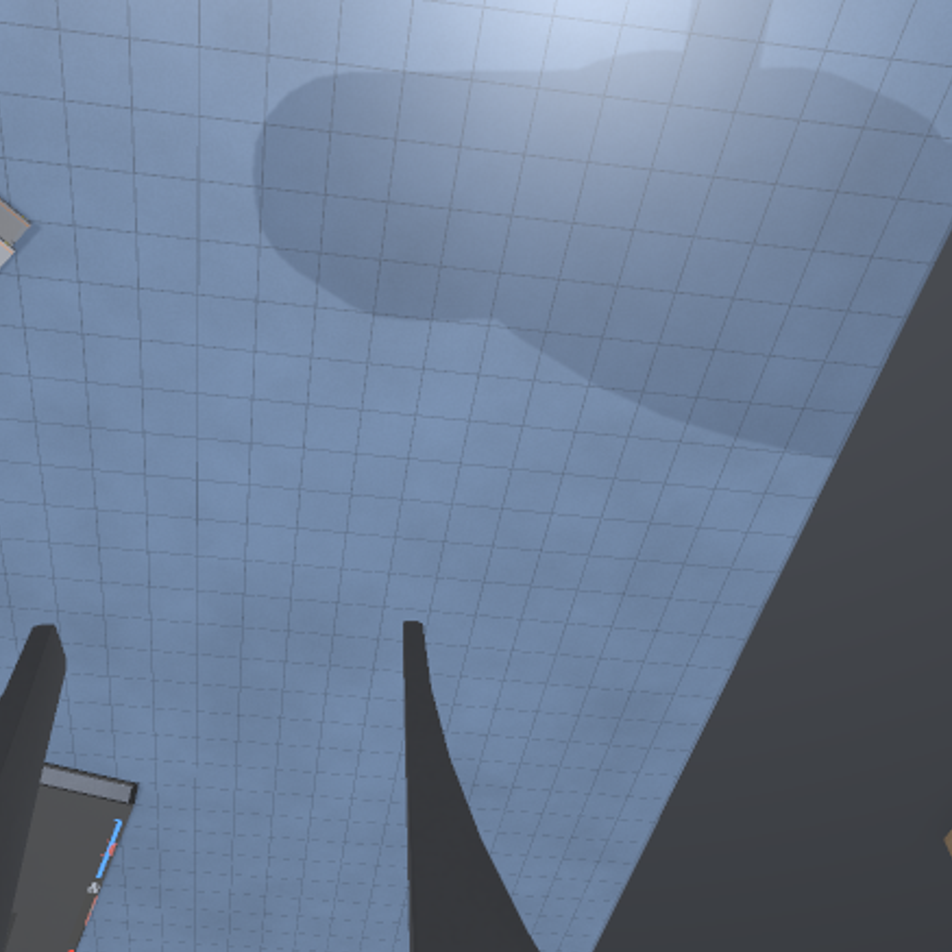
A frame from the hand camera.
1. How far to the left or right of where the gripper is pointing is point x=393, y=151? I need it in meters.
Right by 0.020 meters.
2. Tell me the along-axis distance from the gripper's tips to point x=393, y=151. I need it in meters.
Approximately 0.179 meters.
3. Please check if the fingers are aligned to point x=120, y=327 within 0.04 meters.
No.
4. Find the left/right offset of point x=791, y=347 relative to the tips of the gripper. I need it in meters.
Right by 0.134 meters.
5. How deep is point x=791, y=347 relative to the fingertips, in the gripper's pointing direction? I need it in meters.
Approximately 0.174 meters.
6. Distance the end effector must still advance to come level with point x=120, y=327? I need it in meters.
Approximately 0.177 meters.
